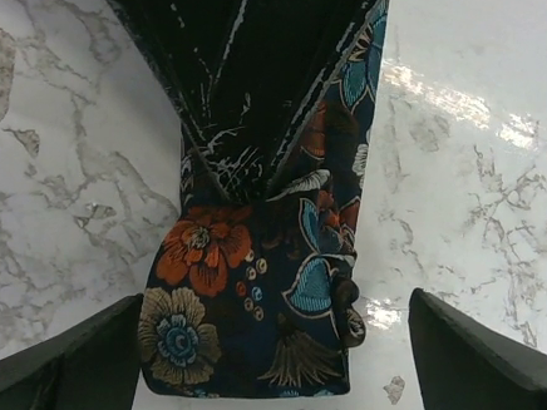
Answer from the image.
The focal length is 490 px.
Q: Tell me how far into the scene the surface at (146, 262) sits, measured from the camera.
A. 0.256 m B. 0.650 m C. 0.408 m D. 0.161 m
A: D. 0.161 m
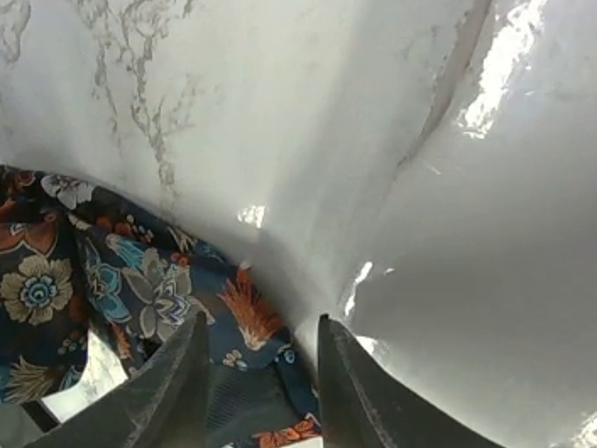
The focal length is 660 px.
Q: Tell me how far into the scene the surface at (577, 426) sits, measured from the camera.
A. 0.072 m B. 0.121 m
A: B. 0.121 m
